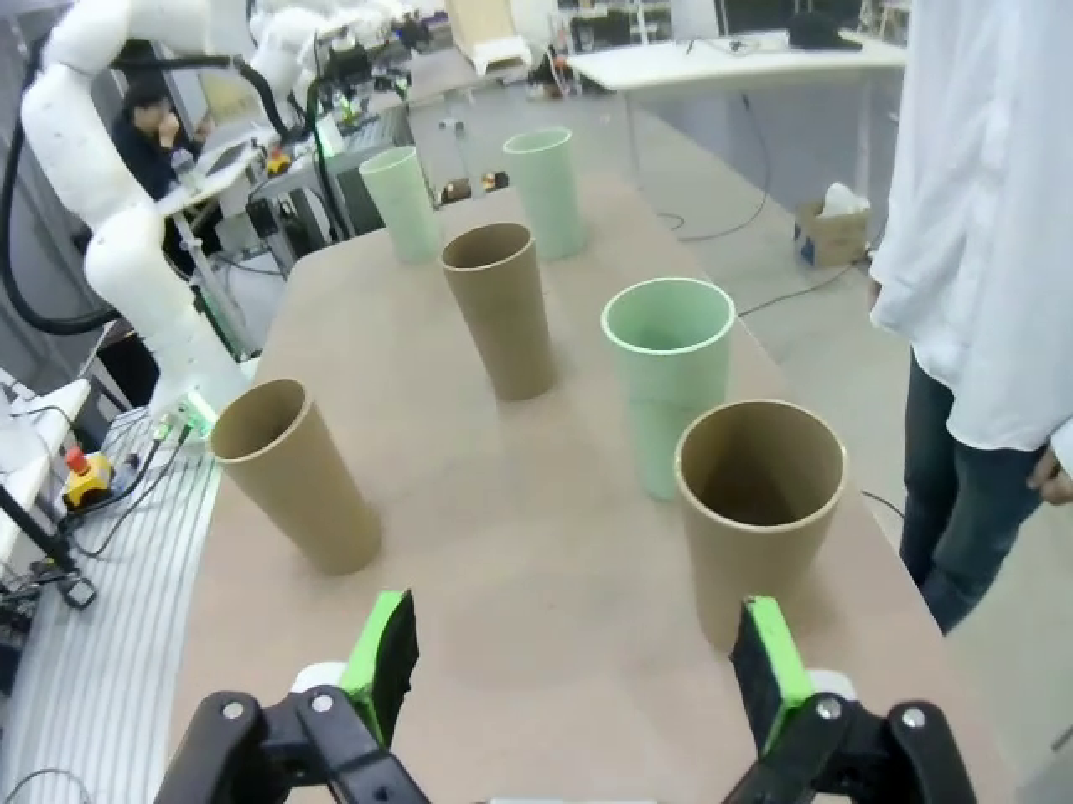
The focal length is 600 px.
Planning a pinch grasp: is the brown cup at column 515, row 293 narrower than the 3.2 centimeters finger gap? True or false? False
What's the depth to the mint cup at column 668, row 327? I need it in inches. 16.7 inches
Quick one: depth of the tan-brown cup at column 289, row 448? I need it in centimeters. 38.1 centimeters
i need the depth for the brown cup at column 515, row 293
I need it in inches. 20.0 inches
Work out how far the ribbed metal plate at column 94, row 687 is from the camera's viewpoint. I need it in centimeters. 59.5 centimeters
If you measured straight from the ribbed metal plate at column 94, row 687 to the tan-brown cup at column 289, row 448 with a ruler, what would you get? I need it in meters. 0.590 meters
